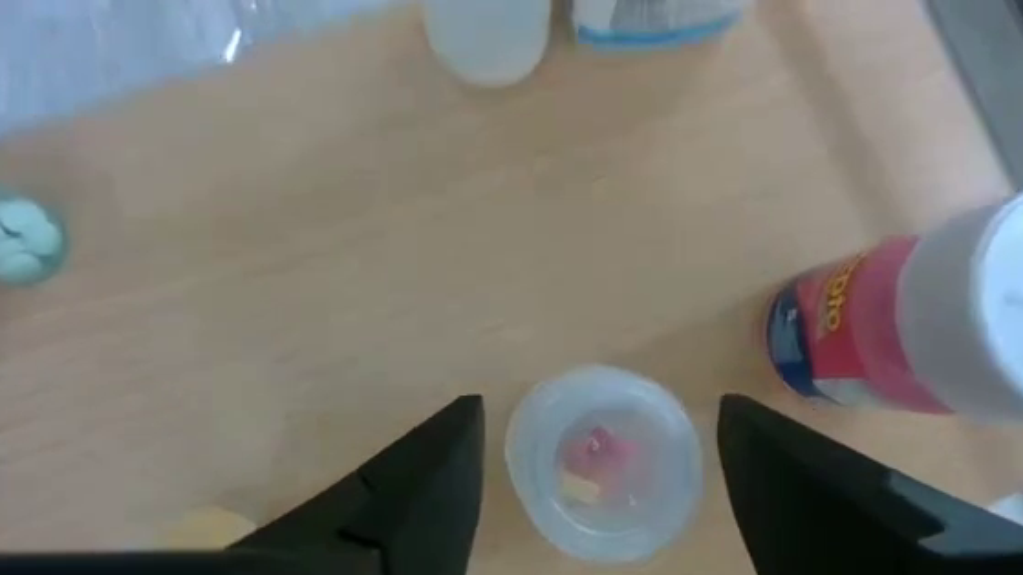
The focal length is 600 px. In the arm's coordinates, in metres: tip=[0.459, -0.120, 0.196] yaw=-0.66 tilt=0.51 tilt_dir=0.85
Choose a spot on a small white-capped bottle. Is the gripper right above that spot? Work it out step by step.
Small white-capped bottle: pixel (487, 33)
Spot straight below the gripper: (594, 422)
Gap right in the picture ≈ -0.028 m
Gap up in the picture ≈ 0.091 m
Picture right, in the arm's axes = (cos(yaw), sin(yaw)) = (cos(-0.66), sin(-0.66)) = (0.790, -0.613)
Picture up, in the arm's axes = (-sin(yaw), cos(yaw)) = (0.613, 0.790)
Move = gap right × picture right + gap up × picture up = -0.028 × (0.790, -0.613) + 0.091 × (0.613, 0.790) = (0.034, 0.089) m
Goal = tip + move = (0.459, -0.120) + (0.034, 0.089) = (0.493, -0.031) m
Length of the move = √(0.034² + 0.089²) = 0.095 m
Lined up (within 0.02 m)? 0.095 ≥ 0.02, so no
